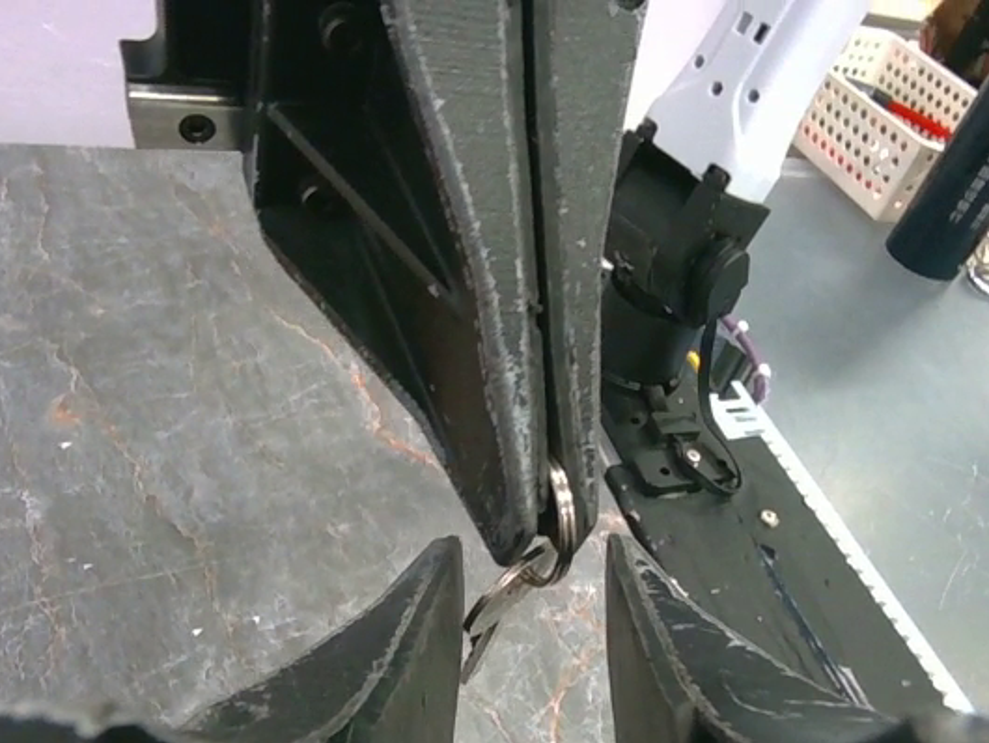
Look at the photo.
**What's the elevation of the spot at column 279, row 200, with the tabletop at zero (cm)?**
Around 24.2 centimetres

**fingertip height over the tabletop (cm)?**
Around 20.3 centimetres

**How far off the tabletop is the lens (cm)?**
Around 32.1 centimetres

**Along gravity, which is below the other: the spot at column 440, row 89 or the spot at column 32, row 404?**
The spot at column 32, row 404

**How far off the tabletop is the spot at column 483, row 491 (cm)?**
Around 23.1 centimetres

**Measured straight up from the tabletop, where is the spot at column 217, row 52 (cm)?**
Around 25.8 centimetres

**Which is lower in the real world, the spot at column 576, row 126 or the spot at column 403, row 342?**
The spot at column 403, row 342

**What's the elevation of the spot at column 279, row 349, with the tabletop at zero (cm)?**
Around 0.0 centimetres

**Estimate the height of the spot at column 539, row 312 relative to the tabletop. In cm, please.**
Around 25.6 centimetres

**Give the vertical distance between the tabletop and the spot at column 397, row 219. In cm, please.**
Around 25.5 centimetres

